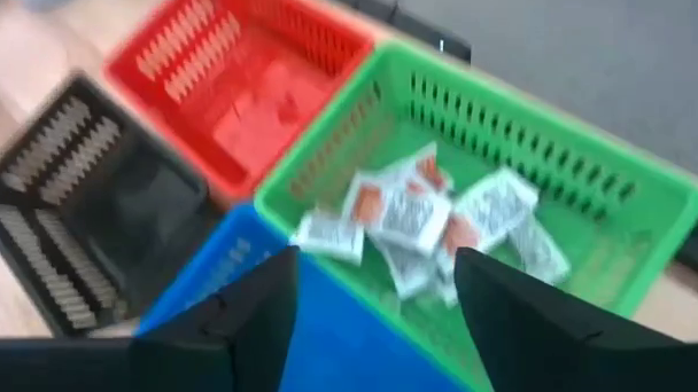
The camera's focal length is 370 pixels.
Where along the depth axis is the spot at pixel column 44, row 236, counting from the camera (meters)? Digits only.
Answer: 0.250
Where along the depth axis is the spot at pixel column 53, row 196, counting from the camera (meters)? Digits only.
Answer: 0.277
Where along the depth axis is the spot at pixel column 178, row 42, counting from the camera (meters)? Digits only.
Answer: 0.265
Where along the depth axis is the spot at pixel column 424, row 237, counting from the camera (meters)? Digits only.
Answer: 0.193
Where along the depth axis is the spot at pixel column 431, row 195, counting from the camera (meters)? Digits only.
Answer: 0.198
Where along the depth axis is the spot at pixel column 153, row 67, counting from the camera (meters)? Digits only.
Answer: 0.260
